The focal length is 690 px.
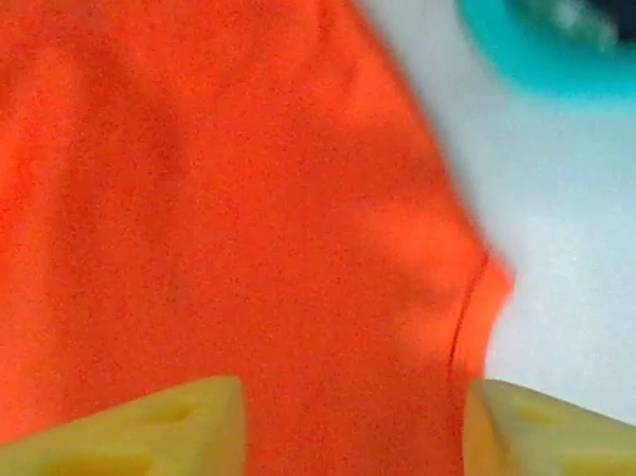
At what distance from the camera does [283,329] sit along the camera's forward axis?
275mm

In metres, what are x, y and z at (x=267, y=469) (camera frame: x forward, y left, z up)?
(0.269, 0.018, -0.086)

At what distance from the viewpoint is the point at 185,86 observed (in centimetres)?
28.5

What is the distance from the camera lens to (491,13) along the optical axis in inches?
7.18

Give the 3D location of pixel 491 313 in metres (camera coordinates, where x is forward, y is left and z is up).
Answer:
(0.272, -0.068, -0.029)

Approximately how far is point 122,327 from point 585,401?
18.3 cm

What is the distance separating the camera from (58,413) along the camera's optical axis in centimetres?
27.1

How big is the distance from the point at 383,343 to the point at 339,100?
0.099 metres

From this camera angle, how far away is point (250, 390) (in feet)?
0.893

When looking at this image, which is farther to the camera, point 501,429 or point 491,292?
point 491,292

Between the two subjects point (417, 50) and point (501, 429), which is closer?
point (501, 429)

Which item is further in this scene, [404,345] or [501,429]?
[404,345]

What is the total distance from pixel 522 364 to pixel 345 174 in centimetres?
10.2

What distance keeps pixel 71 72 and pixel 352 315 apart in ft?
0.489

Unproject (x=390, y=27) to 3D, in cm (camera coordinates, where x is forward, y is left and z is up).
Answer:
(29.1, -3.2, 9.1)

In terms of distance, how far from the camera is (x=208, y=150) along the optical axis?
0.927 ft

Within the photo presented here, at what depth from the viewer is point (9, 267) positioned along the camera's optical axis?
0.909ft

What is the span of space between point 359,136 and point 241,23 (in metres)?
0.071

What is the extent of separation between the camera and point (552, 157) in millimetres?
283

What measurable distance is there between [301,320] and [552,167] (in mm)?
121

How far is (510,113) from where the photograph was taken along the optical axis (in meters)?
0.286
